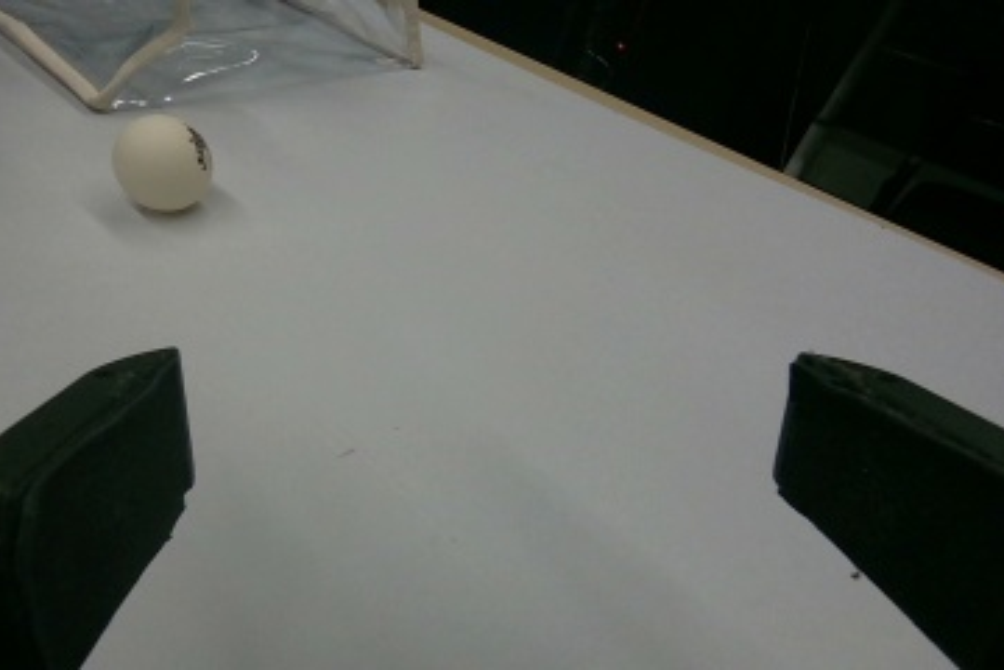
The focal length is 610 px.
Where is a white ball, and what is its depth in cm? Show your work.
Position in the image: (163, 168)
Edges: (112, 163), (210, 163)
Span in the image = 210 − 112 = 98 px
True span ≈ 3.8 cm
Depth = focal length × true span / span in the image = 610 × 3.8 / 98 = 23.7 cm
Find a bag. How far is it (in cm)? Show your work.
Position in the image: (99, 43)
Edges: (32, 55), (419, 55)
Span in the image = 419 − 32 = 387 px
True span ≈ 25.6 cm
Depth = focal length × true span / span in the image = 610 × 25.6 / 387 = 40.4 cm
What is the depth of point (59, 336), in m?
0.20
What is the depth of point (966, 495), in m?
0.06
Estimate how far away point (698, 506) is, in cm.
19.9
